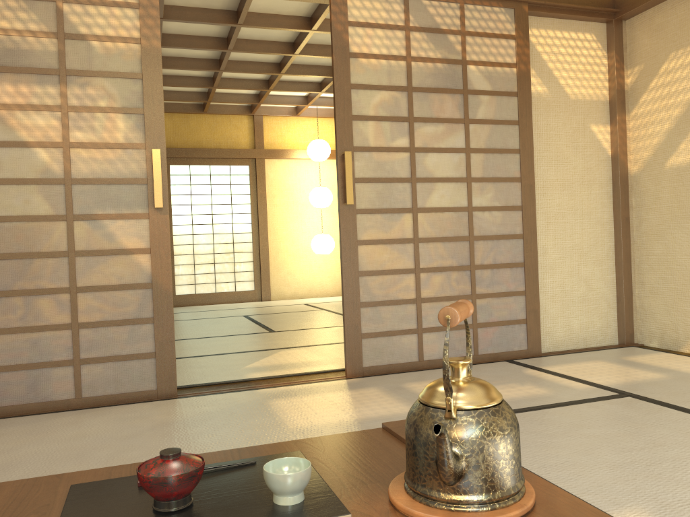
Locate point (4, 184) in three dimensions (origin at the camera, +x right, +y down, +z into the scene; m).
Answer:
(-1.64, -0.36, 2.88)

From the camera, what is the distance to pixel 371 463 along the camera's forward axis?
1068 millimetres

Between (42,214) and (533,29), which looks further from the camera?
(533,29)

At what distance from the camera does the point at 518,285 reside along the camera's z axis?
3791mm

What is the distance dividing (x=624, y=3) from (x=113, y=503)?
14.1ft

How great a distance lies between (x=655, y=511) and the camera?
1573mm

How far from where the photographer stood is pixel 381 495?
93cm

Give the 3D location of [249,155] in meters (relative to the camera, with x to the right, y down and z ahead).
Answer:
(-1.47, -1.59, 9.21)

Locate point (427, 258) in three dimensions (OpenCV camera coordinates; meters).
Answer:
(0.50, 0.00, 3.59)

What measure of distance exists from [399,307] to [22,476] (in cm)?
211

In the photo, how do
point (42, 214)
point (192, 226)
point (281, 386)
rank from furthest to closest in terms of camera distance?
point (192, 226)
point (281, 386)
point (42, 214)

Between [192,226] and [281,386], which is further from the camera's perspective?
[192,226]

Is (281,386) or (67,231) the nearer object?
(67,231)

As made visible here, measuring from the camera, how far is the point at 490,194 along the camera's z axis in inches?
147

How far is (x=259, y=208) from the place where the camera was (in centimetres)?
927

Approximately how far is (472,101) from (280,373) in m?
2.04

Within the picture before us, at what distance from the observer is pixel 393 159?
352 cm

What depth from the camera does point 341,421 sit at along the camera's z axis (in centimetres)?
253

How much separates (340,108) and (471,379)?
272 centimetres

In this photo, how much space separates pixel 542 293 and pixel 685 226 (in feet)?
3.12

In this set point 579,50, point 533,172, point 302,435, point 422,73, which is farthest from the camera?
point 579,50

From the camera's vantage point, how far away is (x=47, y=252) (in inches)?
116

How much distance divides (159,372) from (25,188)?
112cm
